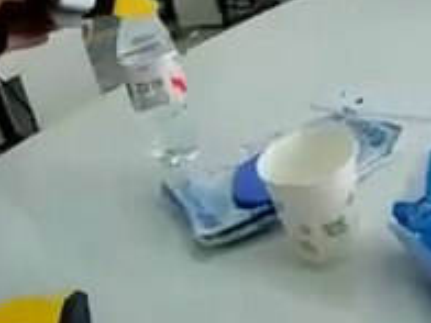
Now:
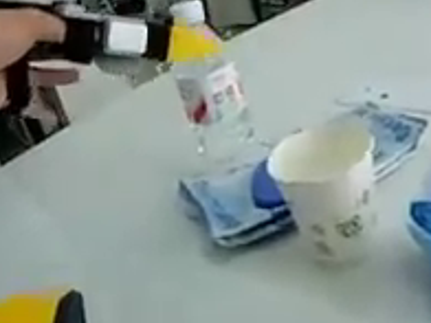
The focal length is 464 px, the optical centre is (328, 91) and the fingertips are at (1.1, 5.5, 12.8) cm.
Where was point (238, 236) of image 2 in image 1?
[219, 235]
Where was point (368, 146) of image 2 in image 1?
[352, 150]
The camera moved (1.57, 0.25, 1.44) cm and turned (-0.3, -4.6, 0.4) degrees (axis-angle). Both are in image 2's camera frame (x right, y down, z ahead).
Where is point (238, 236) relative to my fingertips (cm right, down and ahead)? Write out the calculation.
Match in image 1: (219, 235)
Lens distortion: too large to triangulate
Estimated depth ≈ 36.3 cm
Right of the camera ≈ -7.4 cm
Down from the camera ≈ 11.9 cm
Offset = (right, down, depth) - fingertips = (-7.4, 11.9, 36.3) - (1.1, 5.5, 12.8) = (-8.5, 6.4, 23.5) cm
Between the fingers? no
